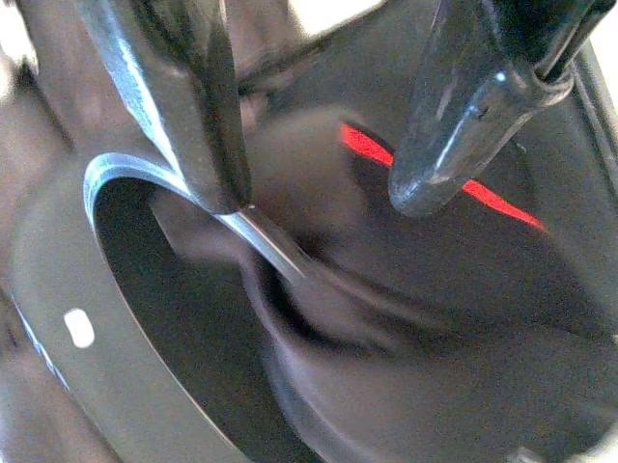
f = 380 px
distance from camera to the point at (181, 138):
7 cm
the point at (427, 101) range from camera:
8 cm
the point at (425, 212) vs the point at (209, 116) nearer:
the point at (209, 116)
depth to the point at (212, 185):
8 cm
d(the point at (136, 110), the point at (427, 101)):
5 cm
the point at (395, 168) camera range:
10 cm
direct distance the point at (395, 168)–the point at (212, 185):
5 cm
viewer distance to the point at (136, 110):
6 cm
